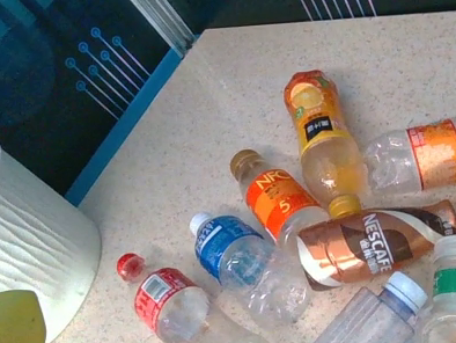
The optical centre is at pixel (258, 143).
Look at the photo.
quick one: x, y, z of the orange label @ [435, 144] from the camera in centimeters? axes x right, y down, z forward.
(15.6, 0.0, 39.9)
